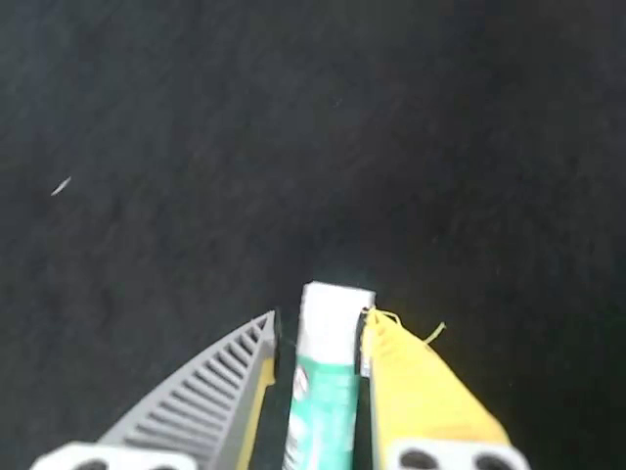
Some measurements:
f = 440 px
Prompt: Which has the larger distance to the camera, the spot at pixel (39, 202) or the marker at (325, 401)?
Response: spot at pixel (39, 202)

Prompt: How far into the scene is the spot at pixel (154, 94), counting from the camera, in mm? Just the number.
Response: 153

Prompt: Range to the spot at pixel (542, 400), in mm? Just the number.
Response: 162

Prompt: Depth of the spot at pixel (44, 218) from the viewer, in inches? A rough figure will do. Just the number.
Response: 6

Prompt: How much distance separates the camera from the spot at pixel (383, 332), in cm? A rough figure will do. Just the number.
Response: 12

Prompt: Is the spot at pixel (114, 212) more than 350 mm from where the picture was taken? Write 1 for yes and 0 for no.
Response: 0

